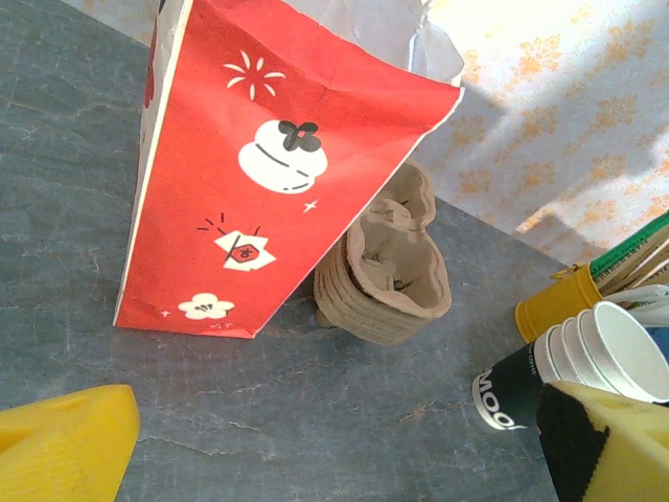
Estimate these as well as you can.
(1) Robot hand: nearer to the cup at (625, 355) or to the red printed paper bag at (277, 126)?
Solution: red printed paper bag
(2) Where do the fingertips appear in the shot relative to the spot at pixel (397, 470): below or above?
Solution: above
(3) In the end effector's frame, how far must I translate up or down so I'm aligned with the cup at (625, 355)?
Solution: down: 6.1 inches
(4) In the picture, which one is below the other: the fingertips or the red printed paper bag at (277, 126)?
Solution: the fingertips
